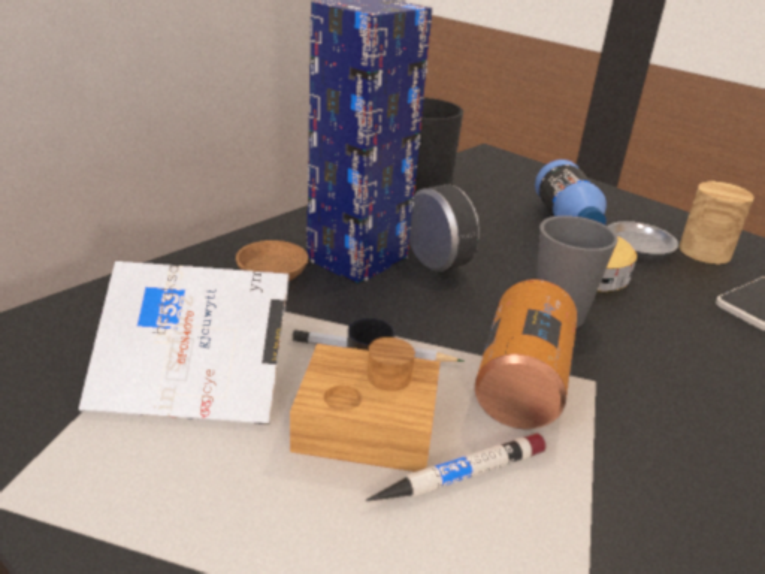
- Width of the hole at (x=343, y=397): 1.1 inches
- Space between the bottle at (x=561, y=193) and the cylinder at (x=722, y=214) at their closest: 3.6 inches
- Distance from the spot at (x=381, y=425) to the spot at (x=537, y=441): 4.5 inches
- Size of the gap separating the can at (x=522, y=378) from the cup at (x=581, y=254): 1.2 inches
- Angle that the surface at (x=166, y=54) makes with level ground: 90 degrees
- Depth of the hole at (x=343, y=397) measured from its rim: 0.3 inches
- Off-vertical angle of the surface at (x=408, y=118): 0 degrees
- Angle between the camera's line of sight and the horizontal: 31 degrees
